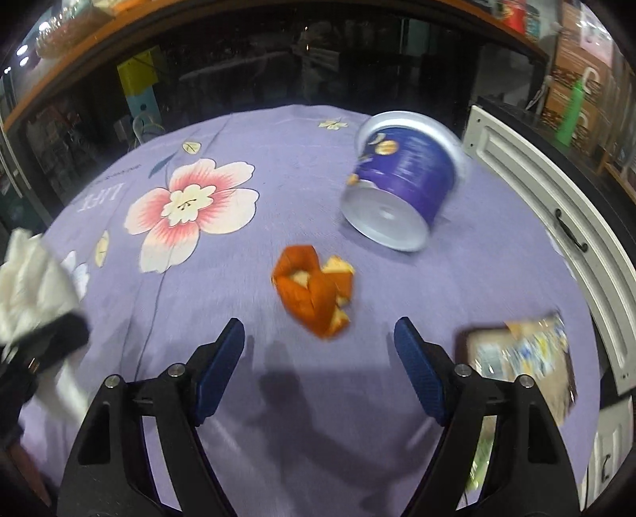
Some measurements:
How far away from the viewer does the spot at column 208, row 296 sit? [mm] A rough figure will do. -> 156 millimeters
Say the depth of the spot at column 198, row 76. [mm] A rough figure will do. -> 912 millimeters
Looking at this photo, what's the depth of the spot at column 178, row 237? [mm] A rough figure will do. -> 191 millimeters
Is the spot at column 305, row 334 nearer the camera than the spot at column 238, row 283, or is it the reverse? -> the spot at column 305, row 334
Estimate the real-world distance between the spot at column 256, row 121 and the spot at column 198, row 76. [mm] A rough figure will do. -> 1081 millimeters
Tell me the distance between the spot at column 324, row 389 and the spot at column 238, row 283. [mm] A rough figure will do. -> 90 millimeters
